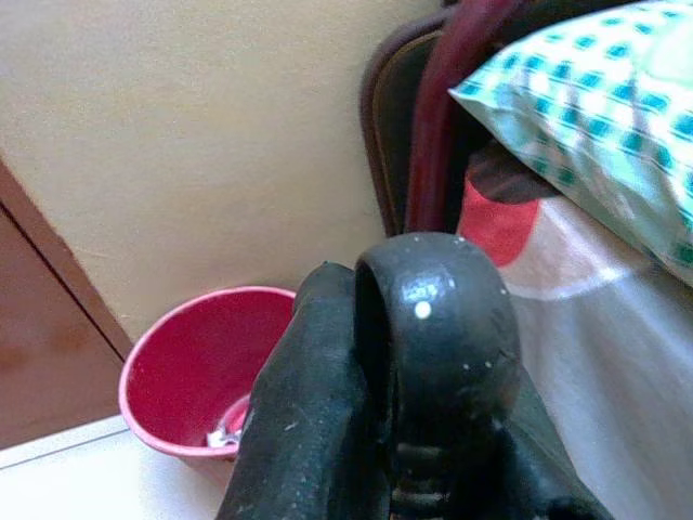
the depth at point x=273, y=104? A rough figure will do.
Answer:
51 centimetres
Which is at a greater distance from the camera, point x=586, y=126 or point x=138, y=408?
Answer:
point x=138, y=408
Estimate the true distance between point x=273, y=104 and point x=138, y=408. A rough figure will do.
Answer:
42 centimetres
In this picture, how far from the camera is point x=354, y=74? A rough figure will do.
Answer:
51 centimetres
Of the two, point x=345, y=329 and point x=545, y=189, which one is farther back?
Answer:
point x=545, y=189
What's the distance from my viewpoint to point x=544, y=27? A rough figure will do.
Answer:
40 centimetres
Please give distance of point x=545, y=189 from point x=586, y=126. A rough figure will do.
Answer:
7 centimetres
